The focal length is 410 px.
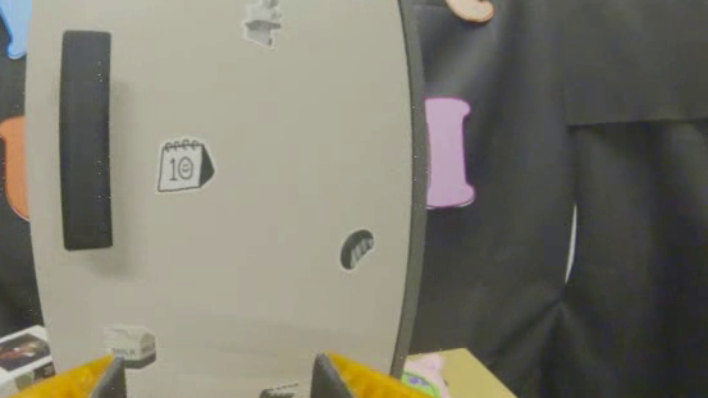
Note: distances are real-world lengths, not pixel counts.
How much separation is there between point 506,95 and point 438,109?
8.87 inches

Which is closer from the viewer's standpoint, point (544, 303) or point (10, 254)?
point (10, 254)

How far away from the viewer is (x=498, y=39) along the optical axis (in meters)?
1.025

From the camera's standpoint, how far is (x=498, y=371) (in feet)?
3.695

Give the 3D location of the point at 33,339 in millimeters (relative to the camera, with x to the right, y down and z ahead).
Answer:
(-604, 338, 588)

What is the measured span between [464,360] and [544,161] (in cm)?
63.1

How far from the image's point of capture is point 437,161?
101.9cm

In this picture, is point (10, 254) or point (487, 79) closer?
point (10, 254)

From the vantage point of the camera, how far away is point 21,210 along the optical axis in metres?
0.727

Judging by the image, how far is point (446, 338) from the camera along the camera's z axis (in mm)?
1076

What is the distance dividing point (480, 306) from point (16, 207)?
1245mm

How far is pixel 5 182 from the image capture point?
2.334ft

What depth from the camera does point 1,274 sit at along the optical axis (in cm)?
70.6

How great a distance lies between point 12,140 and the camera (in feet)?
2.332

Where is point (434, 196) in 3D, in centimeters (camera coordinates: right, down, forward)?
(20.6, -0.7, 102.5)

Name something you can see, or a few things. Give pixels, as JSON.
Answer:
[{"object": "black vertical handle", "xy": [86, 140]}, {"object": "tall pale shoe cabinet", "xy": [223, 156]}]

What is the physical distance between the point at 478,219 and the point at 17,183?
1.159 metres
